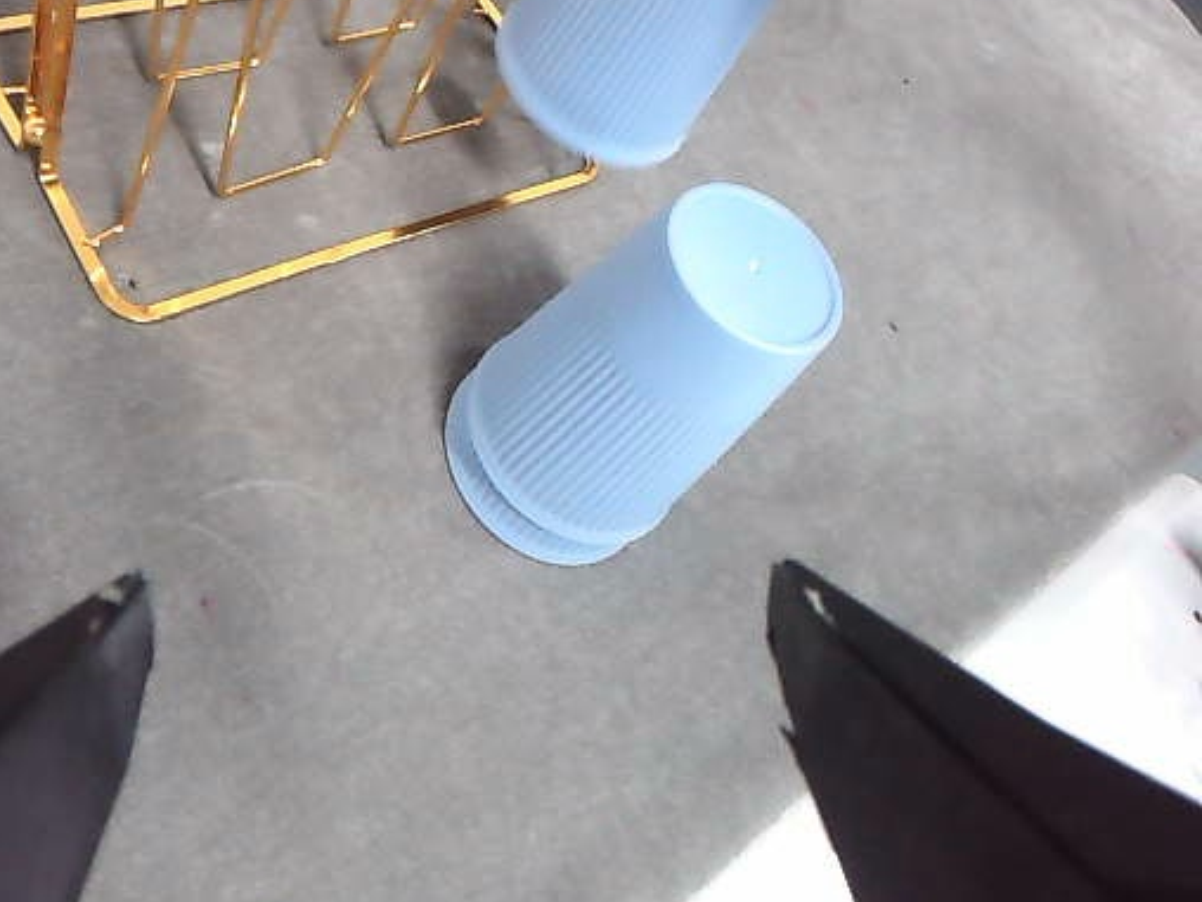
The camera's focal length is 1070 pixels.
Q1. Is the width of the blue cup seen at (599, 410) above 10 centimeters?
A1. no

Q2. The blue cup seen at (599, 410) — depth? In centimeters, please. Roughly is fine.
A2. 31 centimeters

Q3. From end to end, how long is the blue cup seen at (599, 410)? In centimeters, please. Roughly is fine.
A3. 14 centimeters

